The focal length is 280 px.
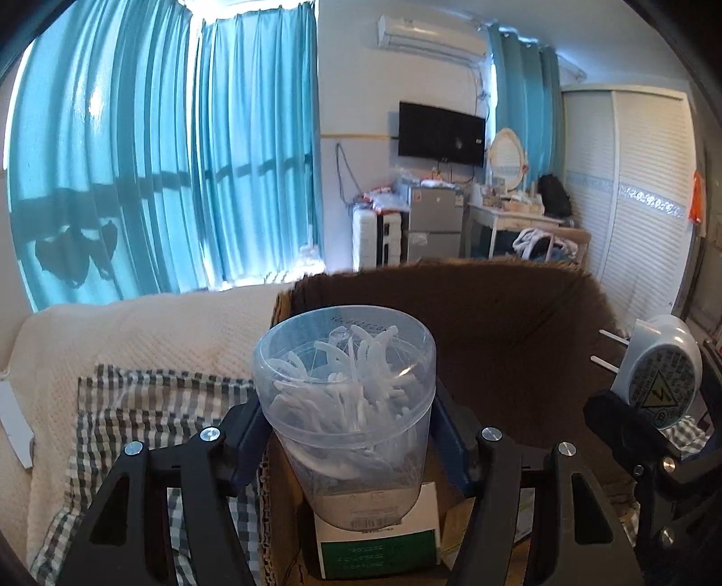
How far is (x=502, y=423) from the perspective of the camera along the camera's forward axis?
0.823ft

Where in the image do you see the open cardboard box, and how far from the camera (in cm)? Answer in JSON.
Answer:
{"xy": [496, 315], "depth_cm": 23.5}

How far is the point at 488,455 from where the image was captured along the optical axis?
0.240ft

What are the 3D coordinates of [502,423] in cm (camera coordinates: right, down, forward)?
(16.6, 12.4, 25.0)

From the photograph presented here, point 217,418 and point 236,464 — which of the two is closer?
point 236,464

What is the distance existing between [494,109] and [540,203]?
0.88 meters

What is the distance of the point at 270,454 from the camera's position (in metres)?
0.12

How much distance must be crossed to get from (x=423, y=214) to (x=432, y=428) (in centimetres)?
171.6

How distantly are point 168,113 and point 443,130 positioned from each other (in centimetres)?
187.7

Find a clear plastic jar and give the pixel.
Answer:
[342, 383]

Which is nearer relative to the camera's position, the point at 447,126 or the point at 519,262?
the point at 519,262

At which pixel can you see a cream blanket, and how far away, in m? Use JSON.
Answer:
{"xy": [135, 333], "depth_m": 0.342}

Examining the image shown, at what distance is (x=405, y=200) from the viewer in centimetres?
165.9

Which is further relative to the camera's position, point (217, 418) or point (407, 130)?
point (407, 130)

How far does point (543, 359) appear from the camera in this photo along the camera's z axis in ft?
0.81

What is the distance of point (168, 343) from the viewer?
33.3cm

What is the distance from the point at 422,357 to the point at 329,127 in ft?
6.64

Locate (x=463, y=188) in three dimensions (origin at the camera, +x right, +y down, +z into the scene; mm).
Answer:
(895, -951, 1909)

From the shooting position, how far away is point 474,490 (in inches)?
2.60

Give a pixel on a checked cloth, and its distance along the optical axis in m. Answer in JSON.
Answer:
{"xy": [149, 405], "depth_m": 0.240}

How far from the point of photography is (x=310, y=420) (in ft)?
0.27
